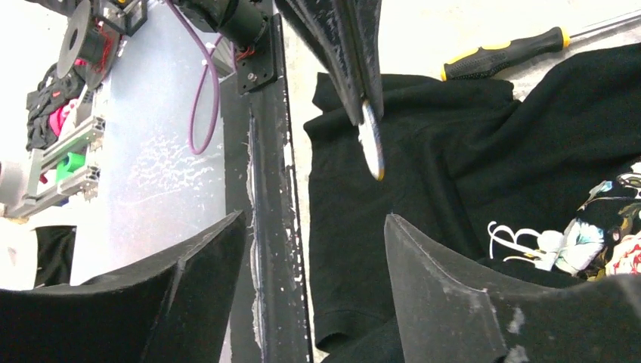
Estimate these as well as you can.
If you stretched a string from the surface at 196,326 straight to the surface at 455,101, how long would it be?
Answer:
Approx. 29cm.
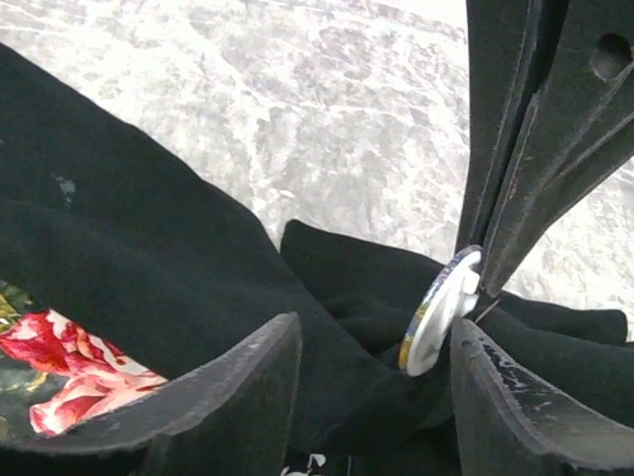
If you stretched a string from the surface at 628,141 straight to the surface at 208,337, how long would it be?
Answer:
Approx. 18cm.
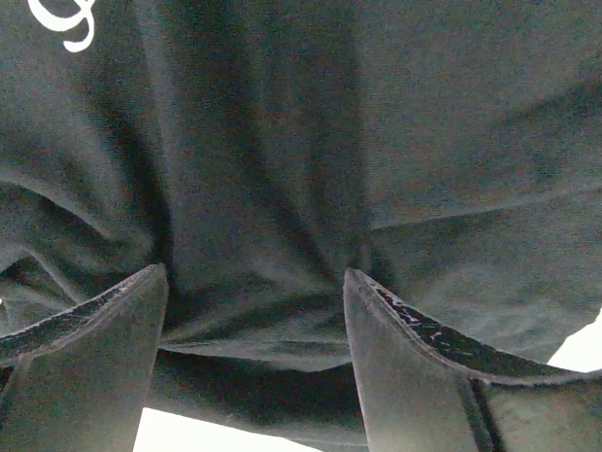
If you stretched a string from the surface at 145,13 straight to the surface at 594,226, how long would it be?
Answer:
Approx. 16cm.
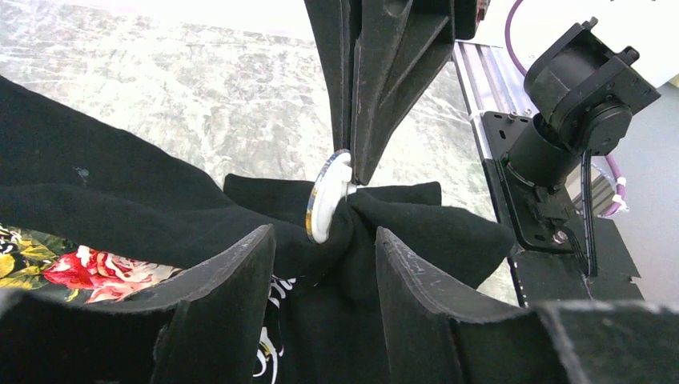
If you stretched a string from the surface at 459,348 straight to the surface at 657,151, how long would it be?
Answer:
Approx. 57cm.
